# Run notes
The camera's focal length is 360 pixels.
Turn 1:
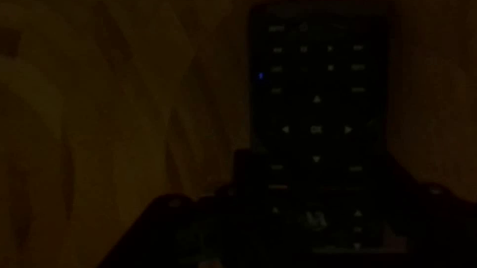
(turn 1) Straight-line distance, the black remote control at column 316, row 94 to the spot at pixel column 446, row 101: 6 centimetres.
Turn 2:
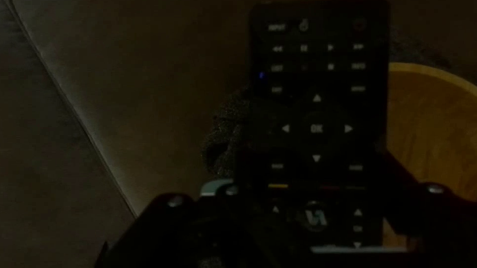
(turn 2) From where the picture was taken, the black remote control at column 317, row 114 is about 15 centimetres away.
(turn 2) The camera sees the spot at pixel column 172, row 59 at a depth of 51 centimetres.
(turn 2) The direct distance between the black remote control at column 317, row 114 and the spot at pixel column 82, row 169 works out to 47 centimetres.
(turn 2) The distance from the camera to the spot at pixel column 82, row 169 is 54 centimetres.
